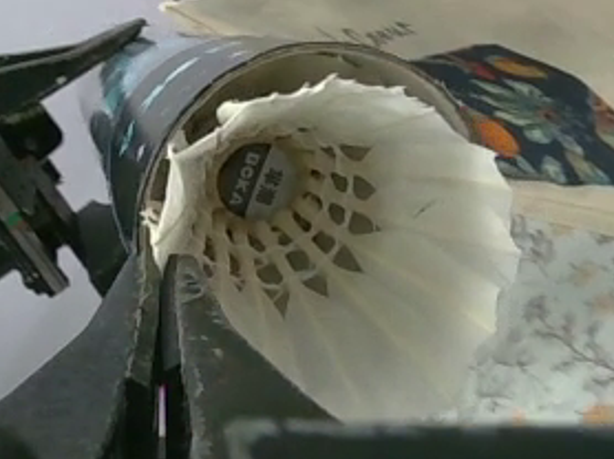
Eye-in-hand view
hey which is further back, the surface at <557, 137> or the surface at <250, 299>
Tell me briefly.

the surface at <557, 137>

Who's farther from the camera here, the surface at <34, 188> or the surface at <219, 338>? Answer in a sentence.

The surface at <34, 188> is further away.

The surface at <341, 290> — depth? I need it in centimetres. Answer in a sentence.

Its depth is about 18.7 centimeters.

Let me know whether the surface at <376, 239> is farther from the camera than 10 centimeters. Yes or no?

yes

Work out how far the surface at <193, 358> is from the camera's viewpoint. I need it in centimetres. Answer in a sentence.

It's about 9.6 centimeters away.

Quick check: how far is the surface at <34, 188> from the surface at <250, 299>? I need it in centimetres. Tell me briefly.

approx 22.0 centimeters

